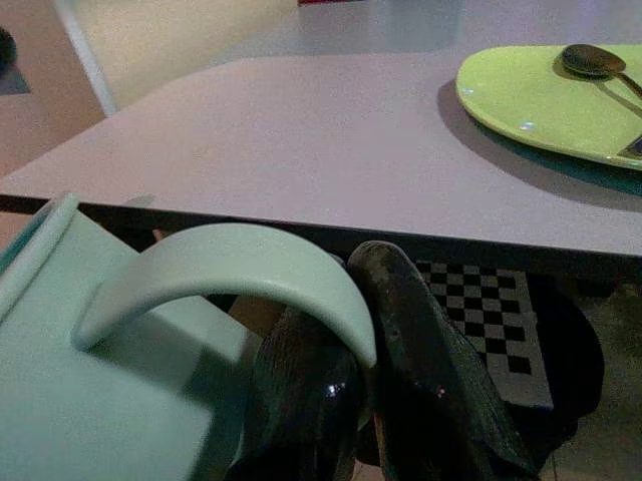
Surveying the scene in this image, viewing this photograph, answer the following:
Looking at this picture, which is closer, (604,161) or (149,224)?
(604,161)

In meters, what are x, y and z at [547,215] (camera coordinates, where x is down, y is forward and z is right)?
(-0.010, 0.190, 0.106)

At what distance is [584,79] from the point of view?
29.6 cm

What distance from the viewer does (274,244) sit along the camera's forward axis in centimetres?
6.6

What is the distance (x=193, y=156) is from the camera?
294 millimetres

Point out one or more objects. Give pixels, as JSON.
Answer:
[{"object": "black checkered box", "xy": [480, 312]}]

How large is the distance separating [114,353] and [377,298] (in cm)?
4.7

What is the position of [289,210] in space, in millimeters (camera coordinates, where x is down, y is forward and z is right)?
(-14, 221, -17)

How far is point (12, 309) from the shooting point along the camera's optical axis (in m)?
0.061

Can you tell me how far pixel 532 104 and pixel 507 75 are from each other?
4.7 cm

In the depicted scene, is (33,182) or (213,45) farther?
(213,45)

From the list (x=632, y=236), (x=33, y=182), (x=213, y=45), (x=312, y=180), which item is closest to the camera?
(x=632, y=236)

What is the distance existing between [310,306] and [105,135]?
371mm

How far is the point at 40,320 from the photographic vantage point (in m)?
0.063

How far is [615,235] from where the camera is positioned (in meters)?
0.173

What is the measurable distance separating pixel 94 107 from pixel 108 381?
44.1 centimetres

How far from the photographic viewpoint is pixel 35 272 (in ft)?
0.212

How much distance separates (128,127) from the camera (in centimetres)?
36.9
